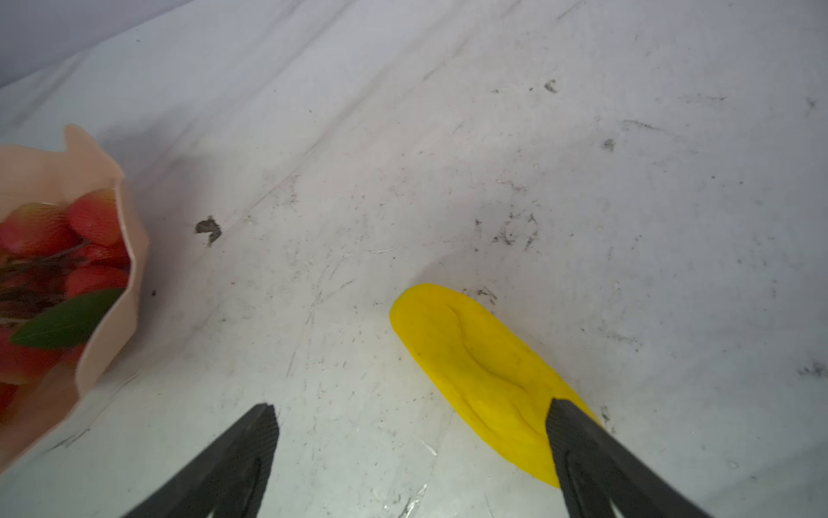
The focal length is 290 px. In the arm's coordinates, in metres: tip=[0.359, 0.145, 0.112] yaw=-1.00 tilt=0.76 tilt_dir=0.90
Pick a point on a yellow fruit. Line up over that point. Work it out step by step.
Yellow fruit: at (475, 372)
Where the gripper would land: (439, 383)
Offset right in the picture ~ 0.020 m
Offset up in the picture ~ 0.006 m
Picture right, in the arm's axes = (cos(yaw), sin(yaw)) = (cos(-1.00), sin(-1.00)) = (0.540, -0.841)
Picture up, in the arm's axes = (-sin(yaw), cos(yaw)) = (0.841, 0.540)
Move = offset right * picture right + offset up * picture up = 0.020 * (0.540, -0.841) + 0.006 * (0.841, 0.540) = (0.016, -0.014) m
New position = tip + move = (0.359, 0.145) + (0.016, -0.014) = (0.375, 0.131) m
Length of the move = sqrt(0.016**2 + (-0.014)**2) = 0.021 m
Lined up before the move (within 0.02 m)? 0.021 >= 0.02, so no
